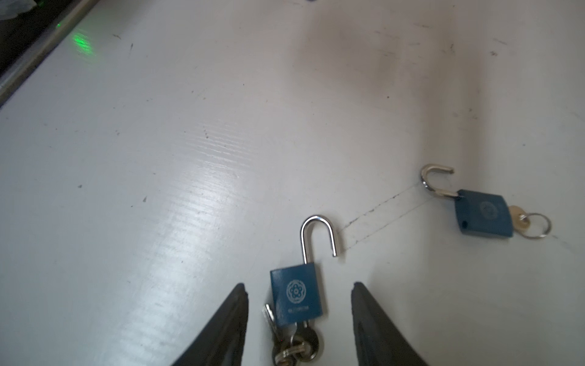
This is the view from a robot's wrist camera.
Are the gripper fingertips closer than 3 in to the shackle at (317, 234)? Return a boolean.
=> true
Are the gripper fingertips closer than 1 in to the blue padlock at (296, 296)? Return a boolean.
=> true
